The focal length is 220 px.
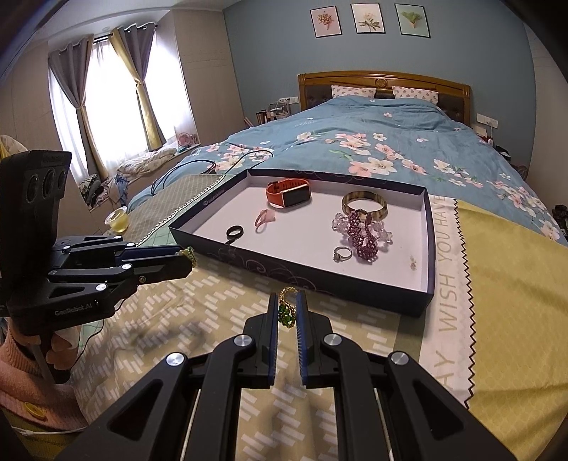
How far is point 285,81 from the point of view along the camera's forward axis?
202.8 cm

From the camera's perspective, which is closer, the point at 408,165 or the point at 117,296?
the point at 117,296

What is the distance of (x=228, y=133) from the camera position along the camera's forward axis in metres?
2.516

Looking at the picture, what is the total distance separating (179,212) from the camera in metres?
0.349

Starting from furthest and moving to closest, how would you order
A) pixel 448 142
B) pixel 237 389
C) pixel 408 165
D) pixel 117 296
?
pixel 448 142 > pixel 408 165 > pixel 117 296 > pixel 237 389

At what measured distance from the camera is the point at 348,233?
0.223 metres

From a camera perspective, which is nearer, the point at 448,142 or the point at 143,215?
the point at 143,215

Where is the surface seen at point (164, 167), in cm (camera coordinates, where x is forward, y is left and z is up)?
(191.1, 125.7, 81.4)

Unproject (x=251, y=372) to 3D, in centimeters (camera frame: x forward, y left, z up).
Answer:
(6.8, 1.2, -4.5)

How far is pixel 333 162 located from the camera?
541mm

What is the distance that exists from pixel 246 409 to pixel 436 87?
2.346m

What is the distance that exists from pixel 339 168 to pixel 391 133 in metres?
0.587

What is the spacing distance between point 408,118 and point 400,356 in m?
1.723

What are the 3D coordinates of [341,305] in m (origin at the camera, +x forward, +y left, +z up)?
(0.175, -0.047, -0.051)

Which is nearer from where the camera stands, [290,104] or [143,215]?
[143,215]

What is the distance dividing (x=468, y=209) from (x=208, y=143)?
2.671 m

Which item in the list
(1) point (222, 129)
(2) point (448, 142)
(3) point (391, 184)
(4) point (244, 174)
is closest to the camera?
(3) point (391, 184)

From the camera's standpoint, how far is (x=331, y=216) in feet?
0.898

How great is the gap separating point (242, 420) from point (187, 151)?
8.427ft

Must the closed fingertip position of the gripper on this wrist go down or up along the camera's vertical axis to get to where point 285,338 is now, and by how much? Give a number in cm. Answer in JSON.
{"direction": "down", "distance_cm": 3.6}

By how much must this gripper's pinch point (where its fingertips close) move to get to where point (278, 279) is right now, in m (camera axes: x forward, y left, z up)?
(0.075, 0.008, 0.004)

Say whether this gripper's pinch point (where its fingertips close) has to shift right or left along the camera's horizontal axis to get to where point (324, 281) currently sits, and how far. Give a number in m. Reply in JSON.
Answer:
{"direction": "right", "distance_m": 0.031}

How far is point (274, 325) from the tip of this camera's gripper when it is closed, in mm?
34

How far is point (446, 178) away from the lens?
0.506 metres

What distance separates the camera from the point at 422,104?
1.237 metres

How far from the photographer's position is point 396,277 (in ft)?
0.607

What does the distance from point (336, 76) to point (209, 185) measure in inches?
83.90
